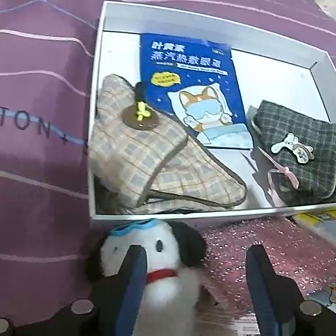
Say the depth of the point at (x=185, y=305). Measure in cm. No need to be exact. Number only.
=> 13
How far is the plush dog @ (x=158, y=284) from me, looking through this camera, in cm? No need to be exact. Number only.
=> 13
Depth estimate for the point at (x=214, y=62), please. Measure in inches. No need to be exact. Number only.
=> 11
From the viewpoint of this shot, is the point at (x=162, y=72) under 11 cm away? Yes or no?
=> no
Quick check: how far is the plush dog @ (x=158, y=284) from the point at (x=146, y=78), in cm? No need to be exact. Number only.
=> 18
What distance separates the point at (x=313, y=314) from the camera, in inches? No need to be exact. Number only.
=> 3
